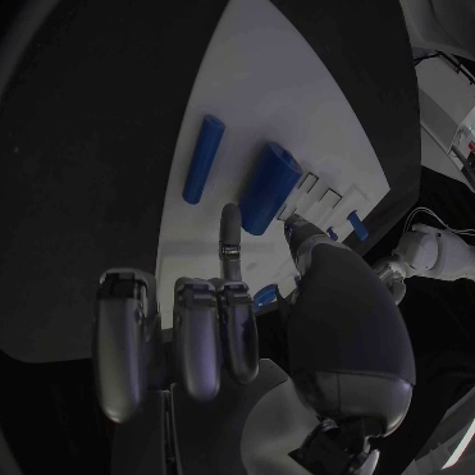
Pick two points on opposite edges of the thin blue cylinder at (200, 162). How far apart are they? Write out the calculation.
Physical size ≈ 4.7 cm
Edges: (187, 203), (216, 118)
Apparent size = √((216 − 187)² + (203 − 118)²) = 90 px
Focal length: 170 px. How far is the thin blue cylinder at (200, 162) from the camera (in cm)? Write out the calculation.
Depth = focal length × physical size / apparent size = 170 × 4.7 / 90 = 8.9 cm
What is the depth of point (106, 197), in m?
0.094
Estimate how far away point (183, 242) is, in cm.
15.6
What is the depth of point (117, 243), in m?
0.127
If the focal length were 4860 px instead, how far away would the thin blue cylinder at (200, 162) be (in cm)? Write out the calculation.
Depth = focal length × physical size / apparent size = 4860 × 4.7 / 90 = 253.8 cm
